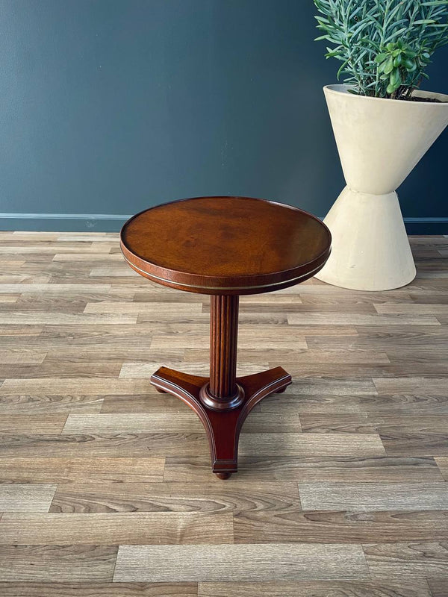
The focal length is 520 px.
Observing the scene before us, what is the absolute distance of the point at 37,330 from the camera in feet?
6.38

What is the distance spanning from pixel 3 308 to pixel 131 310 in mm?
514

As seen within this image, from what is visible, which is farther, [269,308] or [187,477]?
[269,308]

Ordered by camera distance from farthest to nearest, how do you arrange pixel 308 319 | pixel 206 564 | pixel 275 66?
pixel 275 66
pixel 308 319
pixel 206 564

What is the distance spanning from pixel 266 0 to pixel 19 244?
1.66 m

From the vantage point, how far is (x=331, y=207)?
2516 millimetres

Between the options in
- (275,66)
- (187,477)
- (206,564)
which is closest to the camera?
(206,564)

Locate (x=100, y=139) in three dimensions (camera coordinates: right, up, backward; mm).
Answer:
(-616, 791, -2604)

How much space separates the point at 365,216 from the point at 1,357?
1.52 metres

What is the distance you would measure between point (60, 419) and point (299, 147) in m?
1.78

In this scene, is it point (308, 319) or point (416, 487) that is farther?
point (308, 319)

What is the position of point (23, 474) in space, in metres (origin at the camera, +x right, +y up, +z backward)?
(-0.51, -0.45, -1.33)

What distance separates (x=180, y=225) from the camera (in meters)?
1.34

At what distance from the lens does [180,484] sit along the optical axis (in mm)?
1303

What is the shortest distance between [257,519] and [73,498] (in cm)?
45

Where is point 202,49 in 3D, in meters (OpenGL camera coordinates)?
(-0.10, 1.16, -2.43)

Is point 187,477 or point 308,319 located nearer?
point 187,477

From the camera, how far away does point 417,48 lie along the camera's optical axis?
6.22 ft

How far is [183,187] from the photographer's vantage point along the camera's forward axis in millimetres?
2699

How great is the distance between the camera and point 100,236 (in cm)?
279

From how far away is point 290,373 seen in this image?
173 cm

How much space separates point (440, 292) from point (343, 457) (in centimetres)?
117

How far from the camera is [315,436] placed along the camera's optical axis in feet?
4.81
